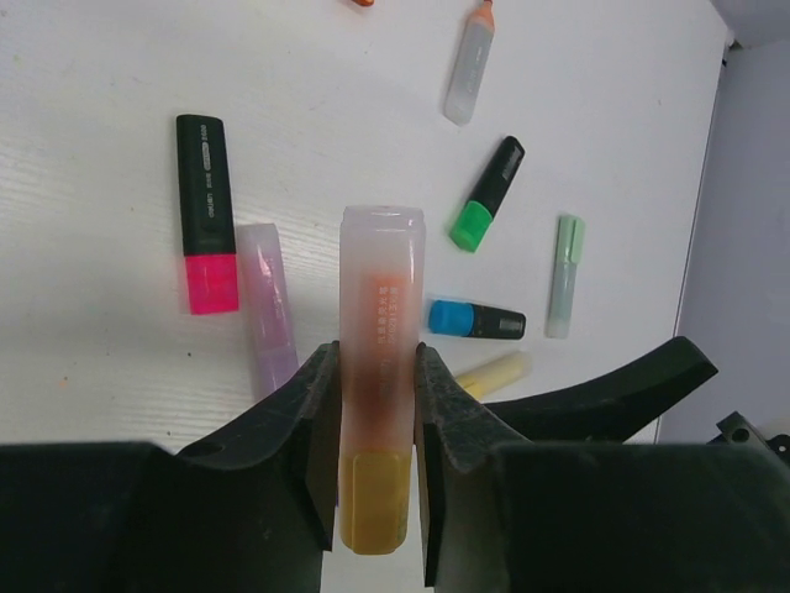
Looking at the picture, what's the actual width of the pink cap @ <212, 283>? Close to 2.5 centimeters.
Which is farther out, the pink-capped highlighter @ <204, 178> or the yellow cap @ <503, 371>? The yellow cap is more distant.
Any idea how wide the pink-capped highlighter @ <204, 178> is? The pink-capped highlighter @ <204, 178>: about 2.5 centimeters.
Guess how far the pink cap @ <212, 283> is from the lens. Looks like 25.8 centimeters.
i need the depth for the lilac pen About 27.5 centimeters.
Longest side of the pink-capped highlighter @ <204, 178> — how long? Somewhere around 10.3 centimeters.
